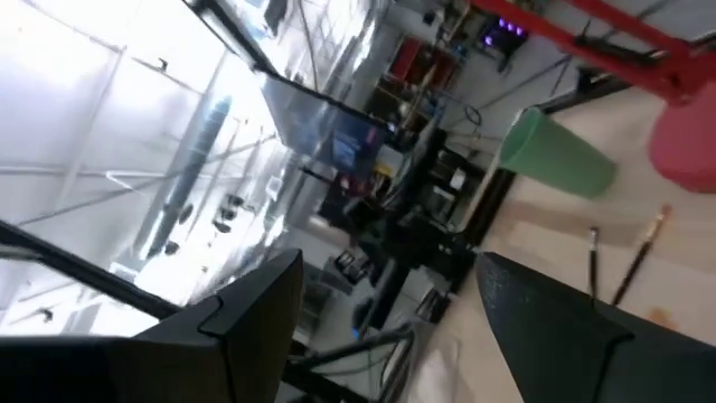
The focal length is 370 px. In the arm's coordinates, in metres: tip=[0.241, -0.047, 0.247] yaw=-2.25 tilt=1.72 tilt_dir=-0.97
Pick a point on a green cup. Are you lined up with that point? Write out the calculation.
Green cup: pixel (545, 152)
Where the gripper would land if lowered straight down: below the picture
Gap right in the picture: about 0.161 m
Gap up in the picture: about 0.339 m
Picture right, in the arm's axes = (cos(yaw), sin(yaw)) = (cos(-2.25), sin(-2.25)) = (-0.628, -0.778)
Picture up, in the arm's axes = (-sin(yaw), cos(yaw)) = (0.778, -0.628)
Move = gap right * picture right + gap up * picture up = 0.161 * (-0.628, -0.778) + 0.339 * (0.778, -0.628) = (0.163, -0.338) m
New position = tip + move = (0.241, -0.047) + (0.163, -0.338) = (0.404, -0.385) m
Distance to move = sqrt(0.163^2 + (-0.338)^2) = 0.375 m
Lined up (within 0.02 m)? 0.375 >= 0.02, so no
